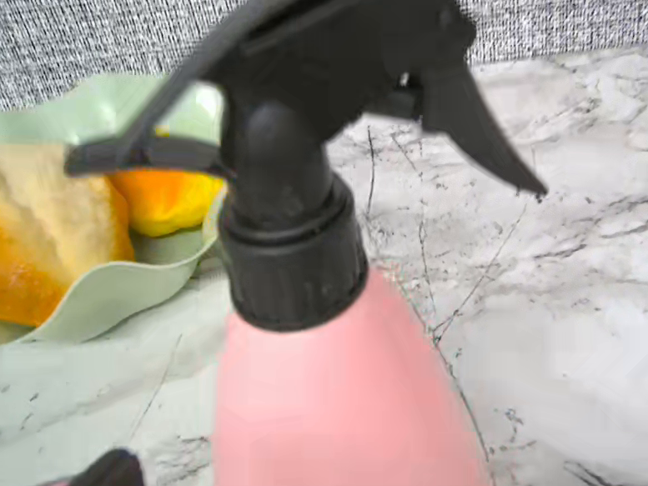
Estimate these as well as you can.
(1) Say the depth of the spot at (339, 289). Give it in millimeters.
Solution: 127 mm
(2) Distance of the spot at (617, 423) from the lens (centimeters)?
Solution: 22.9 cm
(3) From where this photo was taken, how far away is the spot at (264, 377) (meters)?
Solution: 0.132 m
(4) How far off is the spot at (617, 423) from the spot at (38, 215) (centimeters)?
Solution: 28.1 cm
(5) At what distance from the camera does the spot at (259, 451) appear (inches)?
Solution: 5.4 in
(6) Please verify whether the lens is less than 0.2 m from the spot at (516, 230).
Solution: nope
